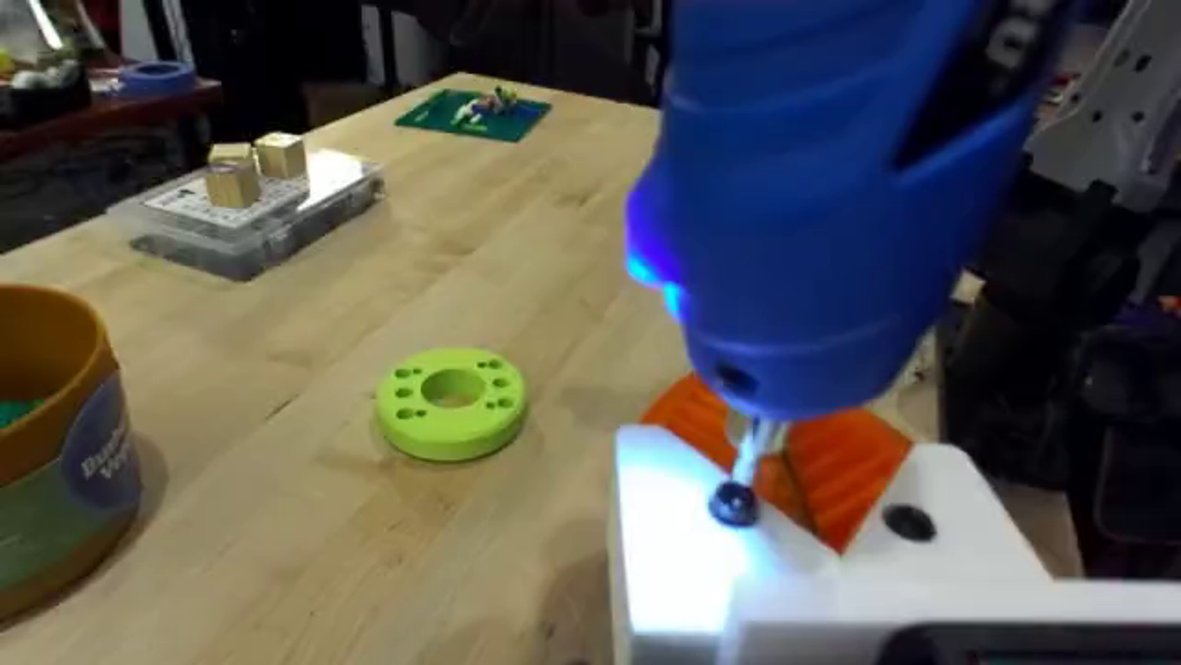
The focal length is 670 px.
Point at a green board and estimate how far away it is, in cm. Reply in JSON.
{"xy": [477, 113], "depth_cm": 89.8}
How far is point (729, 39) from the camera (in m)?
0.073
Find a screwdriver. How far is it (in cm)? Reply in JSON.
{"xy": [833, 185], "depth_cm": 7.4}
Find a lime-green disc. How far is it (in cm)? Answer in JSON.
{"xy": [453, 401], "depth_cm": 41.8}
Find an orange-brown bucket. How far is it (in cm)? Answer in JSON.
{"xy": [45, 460], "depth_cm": 27.2}
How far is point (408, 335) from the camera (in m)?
0.480
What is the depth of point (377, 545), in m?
0.334
